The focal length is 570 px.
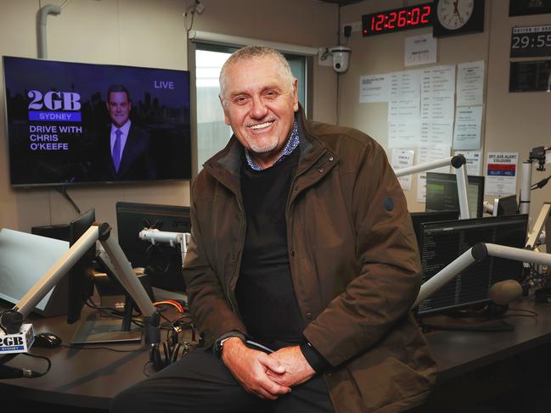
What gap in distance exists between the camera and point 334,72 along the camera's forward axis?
17.6 feet

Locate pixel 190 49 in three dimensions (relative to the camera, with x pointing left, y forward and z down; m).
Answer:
(0.64, 4.30, -1.18)

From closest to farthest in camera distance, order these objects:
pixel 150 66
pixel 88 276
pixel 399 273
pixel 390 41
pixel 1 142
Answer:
pixel 399 273
pixel 88 276
pixel 1 142
pixel 150 66
pixel 390 41

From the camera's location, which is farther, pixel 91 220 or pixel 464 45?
pixel 464 45

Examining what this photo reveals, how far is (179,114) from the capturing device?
416 cm

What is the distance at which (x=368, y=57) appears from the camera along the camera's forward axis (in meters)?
5.11

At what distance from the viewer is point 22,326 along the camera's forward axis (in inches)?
56.0

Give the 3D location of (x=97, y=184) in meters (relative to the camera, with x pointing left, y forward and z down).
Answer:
(1.21, 3.87, -0.15)

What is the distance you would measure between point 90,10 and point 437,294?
9.62 feet

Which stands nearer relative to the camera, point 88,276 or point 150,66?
point 88,276

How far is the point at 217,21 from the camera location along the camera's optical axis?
4.45 meters

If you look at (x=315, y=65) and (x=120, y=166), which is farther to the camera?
(x=315, y=65)

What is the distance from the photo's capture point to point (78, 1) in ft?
12.0

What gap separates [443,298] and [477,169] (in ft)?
8.44

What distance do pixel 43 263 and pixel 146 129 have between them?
2074 millimetres

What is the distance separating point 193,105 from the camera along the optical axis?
4.35 meters

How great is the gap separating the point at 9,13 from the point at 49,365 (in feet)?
8.41

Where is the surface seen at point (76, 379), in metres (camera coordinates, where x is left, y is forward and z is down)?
(0.53, 1.53, 0.46)

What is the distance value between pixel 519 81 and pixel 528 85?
3.0 inches

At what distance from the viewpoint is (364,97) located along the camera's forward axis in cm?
518

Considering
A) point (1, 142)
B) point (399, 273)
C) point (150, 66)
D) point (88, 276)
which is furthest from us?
point (150, 66)

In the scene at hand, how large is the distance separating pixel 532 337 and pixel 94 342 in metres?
1.44

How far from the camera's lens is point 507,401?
2.63 meters
